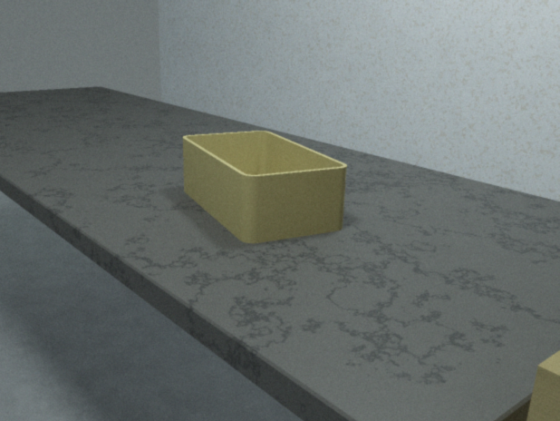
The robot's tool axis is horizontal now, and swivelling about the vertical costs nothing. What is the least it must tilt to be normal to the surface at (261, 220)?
0°

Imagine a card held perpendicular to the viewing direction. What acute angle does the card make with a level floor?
72°

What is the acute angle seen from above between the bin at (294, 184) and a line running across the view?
64°

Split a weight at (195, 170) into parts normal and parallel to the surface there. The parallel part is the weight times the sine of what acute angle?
90°

